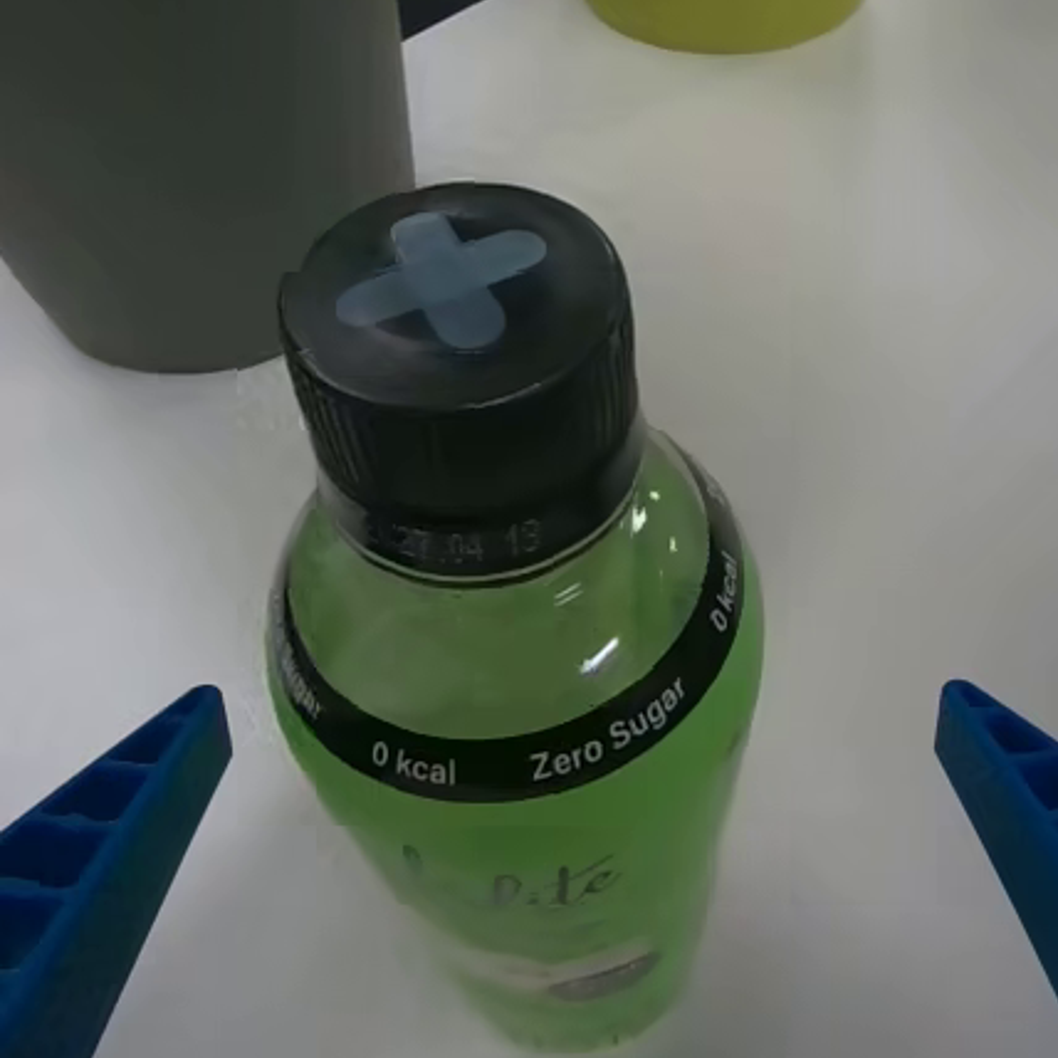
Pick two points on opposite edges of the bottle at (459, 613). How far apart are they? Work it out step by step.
Physical span: about 5.8 cm
Endpoints: (271, 607), (762, 625)
Span in pixels = sqrt((762 - 271)^2 + (625 - 607)^2) = 491 px
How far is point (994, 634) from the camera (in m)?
0.280
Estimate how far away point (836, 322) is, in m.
0.364
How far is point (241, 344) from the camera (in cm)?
35.8
